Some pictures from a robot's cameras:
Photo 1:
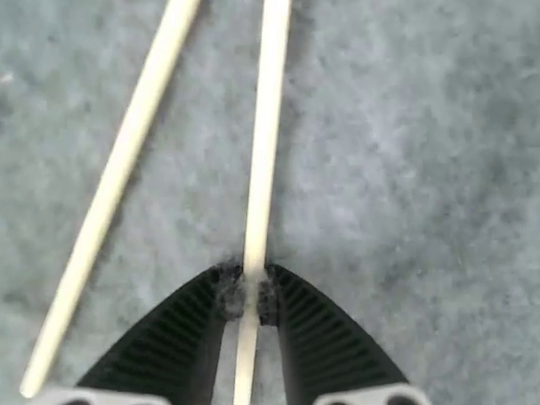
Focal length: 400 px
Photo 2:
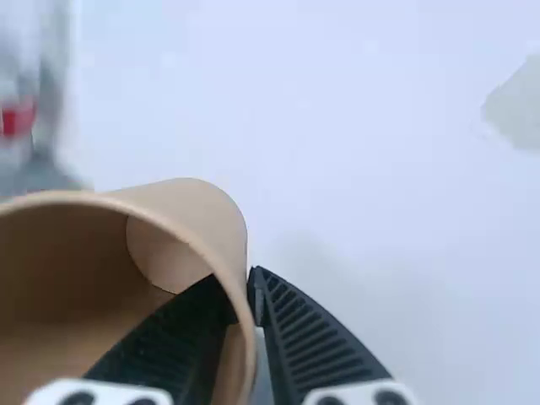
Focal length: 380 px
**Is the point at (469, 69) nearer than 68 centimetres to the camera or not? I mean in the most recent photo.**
yep

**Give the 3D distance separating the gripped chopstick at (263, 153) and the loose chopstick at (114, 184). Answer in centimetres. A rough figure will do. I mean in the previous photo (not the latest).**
4 centimetres or so.

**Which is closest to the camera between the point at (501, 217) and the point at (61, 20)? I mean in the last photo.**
I'd say the point at (501, 217).

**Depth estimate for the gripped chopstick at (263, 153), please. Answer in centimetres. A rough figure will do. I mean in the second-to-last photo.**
Maybe 11 centimetres.

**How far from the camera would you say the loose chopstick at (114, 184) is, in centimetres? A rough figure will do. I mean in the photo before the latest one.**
About 11 centimetres.

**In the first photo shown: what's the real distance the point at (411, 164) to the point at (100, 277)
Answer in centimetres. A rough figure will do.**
Around 10 centimetres, point to point.

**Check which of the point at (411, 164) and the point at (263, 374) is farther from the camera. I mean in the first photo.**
That would be the point at (263, 374).

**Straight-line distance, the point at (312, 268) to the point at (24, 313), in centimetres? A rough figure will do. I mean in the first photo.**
It's about 9 centimetres.

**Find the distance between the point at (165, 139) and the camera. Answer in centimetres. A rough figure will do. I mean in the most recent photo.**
It's roughly 41 centimetres from the lens.

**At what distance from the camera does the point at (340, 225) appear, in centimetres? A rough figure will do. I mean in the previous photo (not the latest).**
It's about 12 centimetres away.

